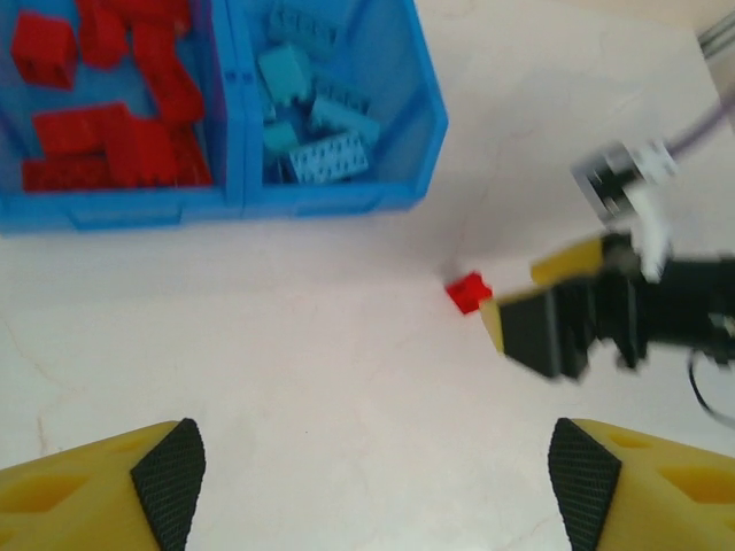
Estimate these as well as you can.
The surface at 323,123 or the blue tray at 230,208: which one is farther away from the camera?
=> The surface at 323,123
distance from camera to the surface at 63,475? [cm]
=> 7 centimetres
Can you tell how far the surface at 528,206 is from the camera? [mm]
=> 500 millimetres
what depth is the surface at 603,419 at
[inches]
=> 18 inches
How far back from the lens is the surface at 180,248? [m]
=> 0.35 metres
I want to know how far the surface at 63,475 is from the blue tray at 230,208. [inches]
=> 11 inches
